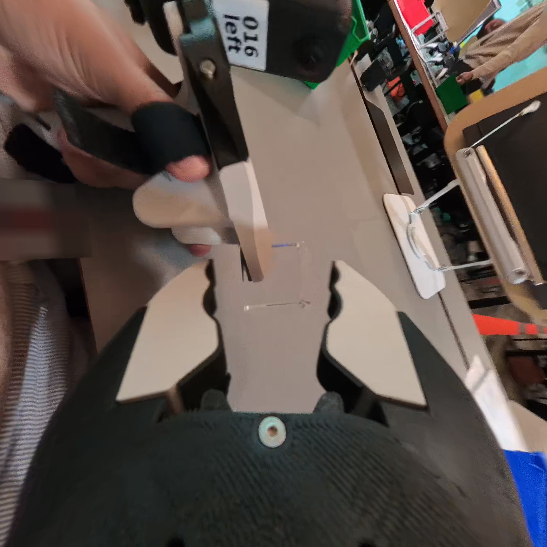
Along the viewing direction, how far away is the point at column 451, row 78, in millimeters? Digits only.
1439
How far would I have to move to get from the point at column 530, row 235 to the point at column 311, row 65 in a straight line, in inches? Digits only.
15.0
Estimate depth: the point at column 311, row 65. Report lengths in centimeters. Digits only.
15.3
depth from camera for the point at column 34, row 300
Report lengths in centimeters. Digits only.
14.8
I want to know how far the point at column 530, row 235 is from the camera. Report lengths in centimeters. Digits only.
32.0
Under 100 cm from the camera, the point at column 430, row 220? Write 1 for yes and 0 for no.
1
